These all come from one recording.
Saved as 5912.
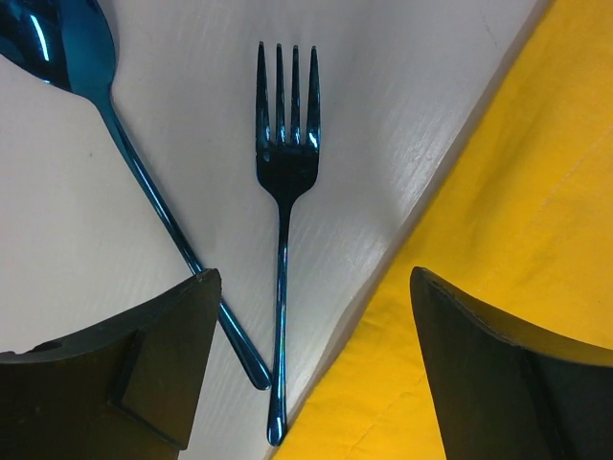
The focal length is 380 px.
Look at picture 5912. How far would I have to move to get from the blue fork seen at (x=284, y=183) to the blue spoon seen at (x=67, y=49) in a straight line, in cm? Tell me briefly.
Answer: Just about 8.0 centimetres.
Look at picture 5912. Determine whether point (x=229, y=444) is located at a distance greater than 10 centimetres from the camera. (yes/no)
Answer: Yes
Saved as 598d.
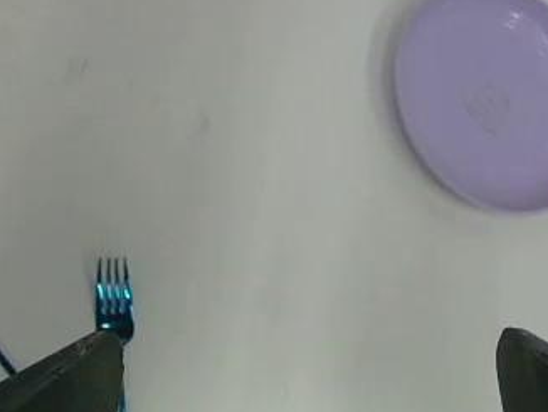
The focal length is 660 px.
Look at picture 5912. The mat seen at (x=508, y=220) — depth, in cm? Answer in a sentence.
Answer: I'd estimate 15.1 centimetres.
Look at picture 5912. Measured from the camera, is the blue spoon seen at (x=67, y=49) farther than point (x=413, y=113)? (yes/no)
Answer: No
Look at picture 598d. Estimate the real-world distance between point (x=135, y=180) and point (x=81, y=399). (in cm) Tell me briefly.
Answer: About 33.4 centimetres.
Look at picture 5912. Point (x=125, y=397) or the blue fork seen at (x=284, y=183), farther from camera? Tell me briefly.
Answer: the blue fork seen at (x=284, y=183)
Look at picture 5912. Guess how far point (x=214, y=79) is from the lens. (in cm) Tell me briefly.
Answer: Somewhere near 12.9 centimetres.
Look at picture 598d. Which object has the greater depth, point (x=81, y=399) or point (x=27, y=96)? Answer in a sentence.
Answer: Point (x=27, y=96) is deeper.
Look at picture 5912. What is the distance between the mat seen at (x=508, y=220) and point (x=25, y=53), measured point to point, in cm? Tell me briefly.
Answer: About 17.7 centimetres.
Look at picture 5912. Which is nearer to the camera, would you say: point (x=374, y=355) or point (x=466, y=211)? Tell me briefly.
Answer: Point (x=466, y=211), I think.
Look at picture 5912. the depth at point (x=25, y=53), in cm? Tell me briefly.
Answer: 11.1 centimetres or so.
